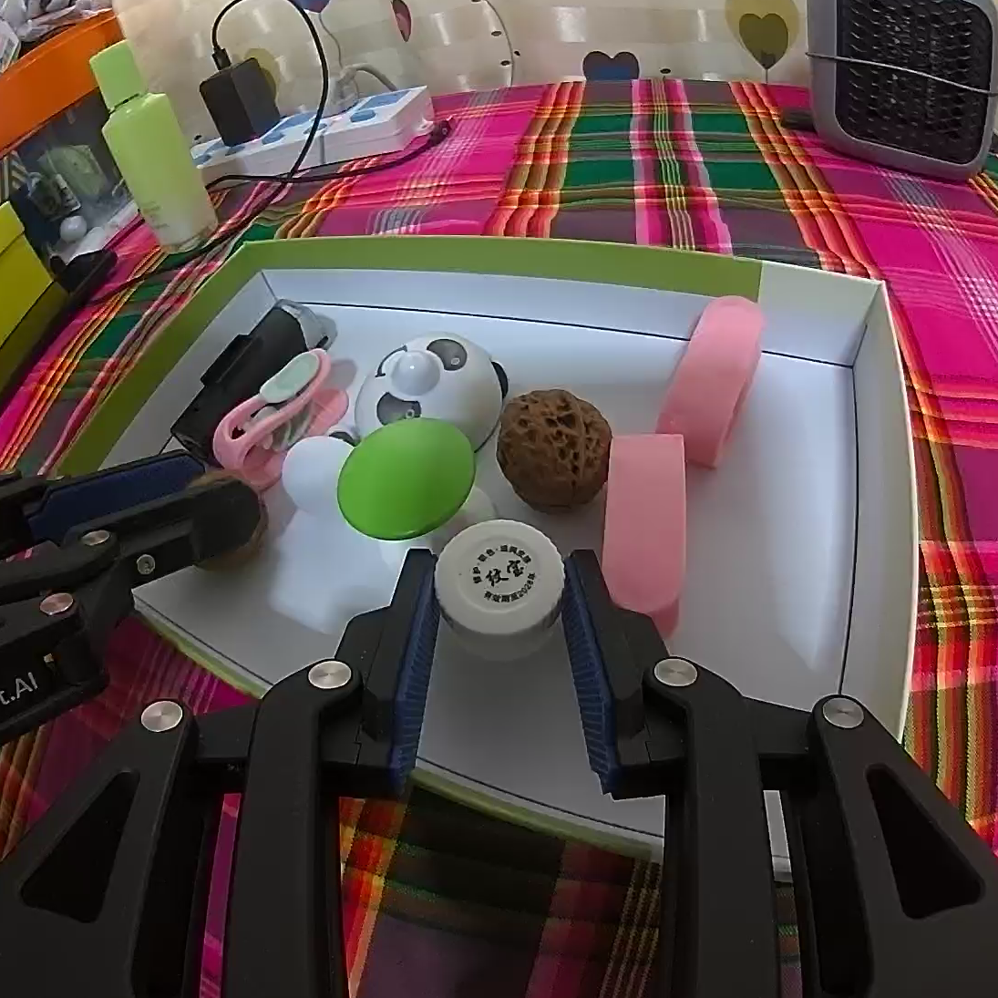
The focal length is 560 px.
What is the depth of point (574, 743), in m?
0.109
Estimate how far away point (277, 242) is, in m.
0.210
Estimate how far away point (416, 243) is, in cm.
18.6
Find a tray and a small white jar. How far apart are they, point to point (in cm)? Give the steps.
Tray: at (878, 454), depth ≈ 11.5 cm
Small white jar: at (499, 591), depth ≈ 10.7 cm
Difference across the image ≈ 9.7 cm
Depth difference = 11.5 − 10.7 = 0.8 cm
Straight-line distance = √(difference across the image² + depth difference²) = √(9.7² + 0.8²) = 9.7 cm
